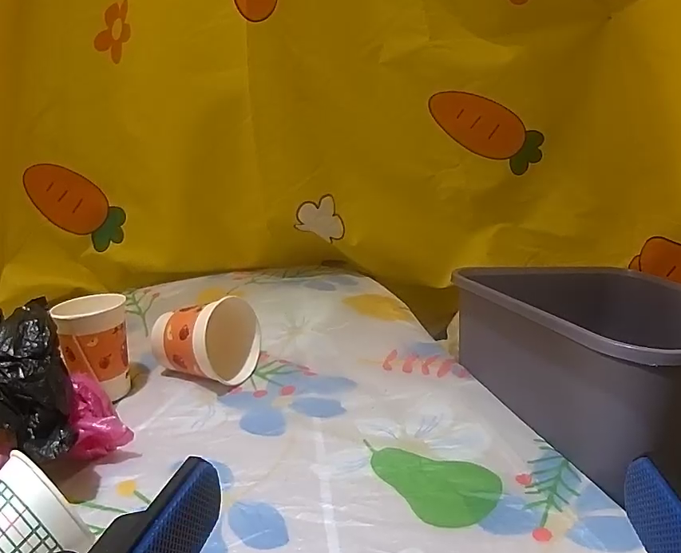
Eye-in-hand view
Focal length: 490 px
From the lens, the grey bin at x=614, y=364 is about 22.5 cm away.
Seen from the camera, of the spot at pixel x=573, y=512 and the spot at pixel x=413, y=330 the further one is the spot at pixel x=413, y=330.
The z-distance from the camera to the spot at pixel x=117, y=291 is 62.7 cm.
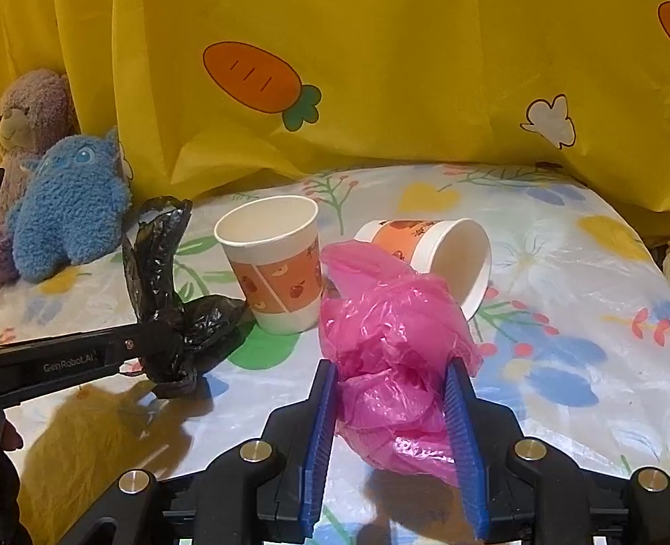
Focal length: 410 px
From the lens, the spot at pixel x=617, y=128 is about 35.0 cm away.
Seen from the camera, of the spot at pixel x=555, y=380 and the pink bag at x=393, y=365 the further one is the spot at pixel x=555, y=380.
The z-distance from the camera to the spot at pixel x=144, y=254 is 25.6 cm.
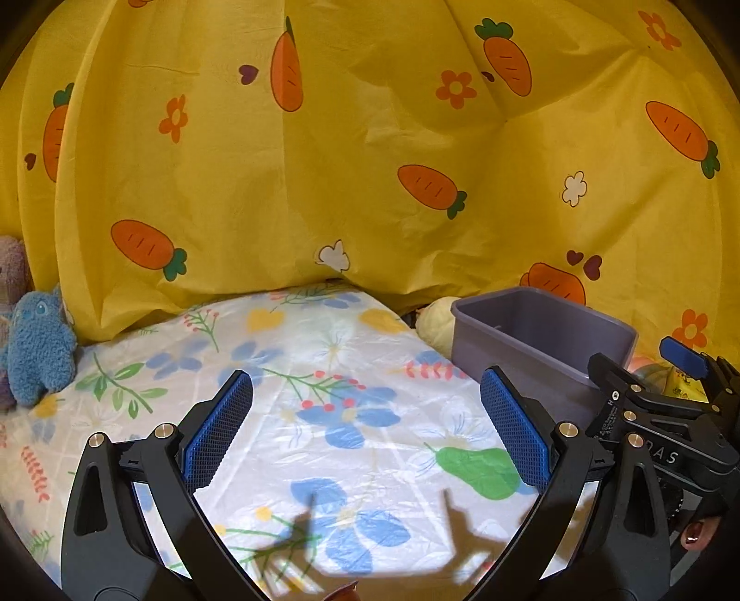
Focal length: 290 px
From the lens, the yellow carrot-print sheet at x=370, y=162 is about 48.0 cm away.
Seen from the camera, of the bin at x=541, y=342 and the flowered cover at x=323, y=370 the further one is the bin.
The z-distance from the camera to the spot at pixel x=453, y=168 is 51.4 cm.
